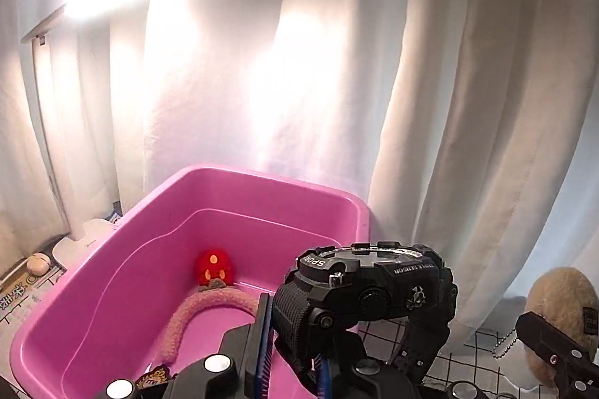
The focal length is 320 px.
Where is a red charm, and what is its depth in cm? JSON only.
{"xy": [213, 264], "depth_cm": 46.3}
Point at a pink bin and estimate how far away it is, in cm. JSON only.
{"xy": [92, 334], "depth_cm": 26.4}
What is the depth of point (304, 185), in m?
0.401
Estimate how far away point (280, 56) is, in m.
0.336
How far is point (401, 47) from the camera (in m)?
0.277
